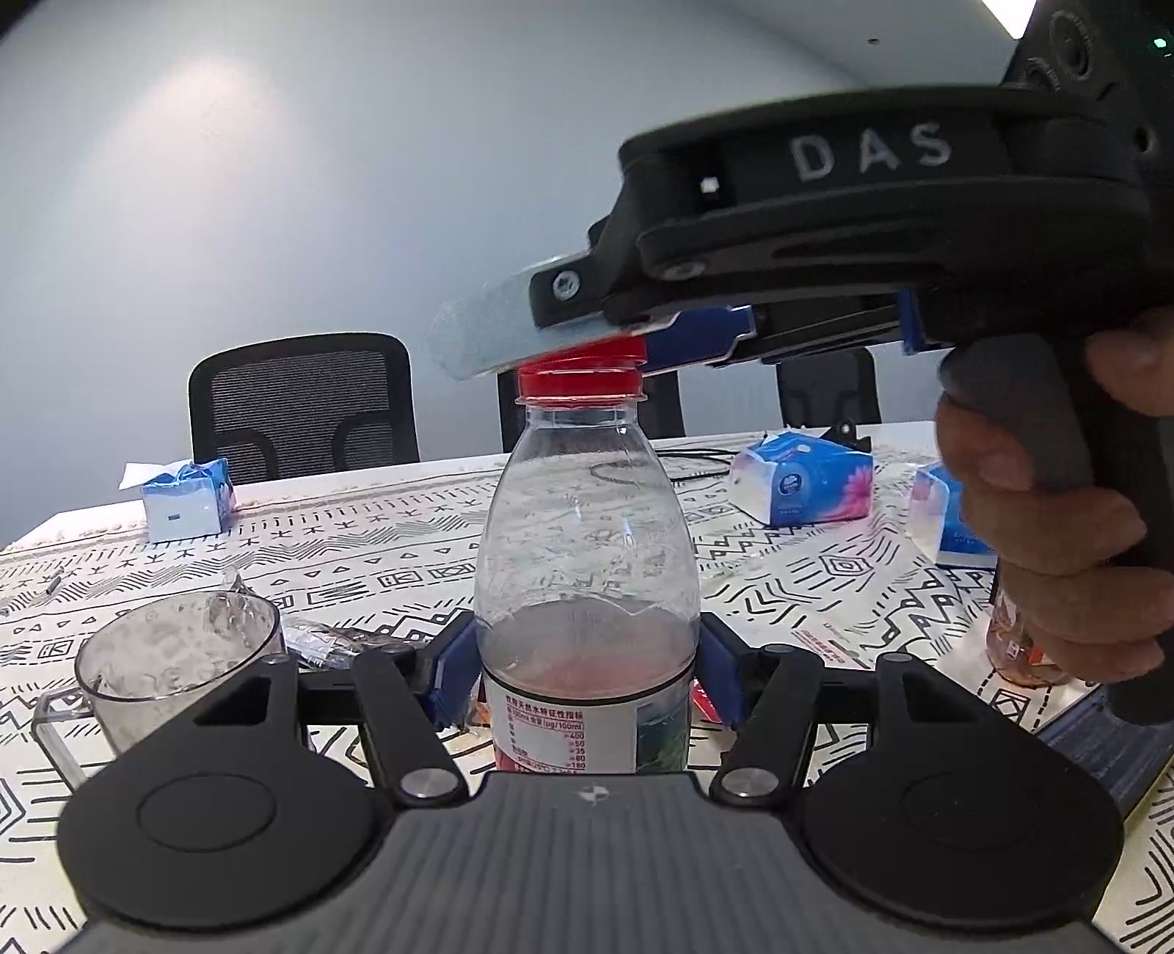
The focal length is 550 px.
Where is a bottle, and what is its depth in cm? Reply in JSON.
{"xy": [588, 594], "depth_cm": 11.0}
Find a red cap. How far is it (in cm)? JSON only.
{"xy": [601, 372], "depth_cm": 11.1}
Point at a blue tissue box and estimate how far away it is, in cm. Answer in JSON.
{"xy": [955, 551], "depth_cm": 30.7}
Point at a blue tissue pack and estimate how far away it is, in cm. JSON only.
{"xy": [792, 478], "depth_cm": 38.0}
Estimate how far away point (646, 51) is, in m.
1.663
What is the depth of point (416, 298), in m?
1.548
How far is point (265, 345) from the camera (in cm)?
81.9
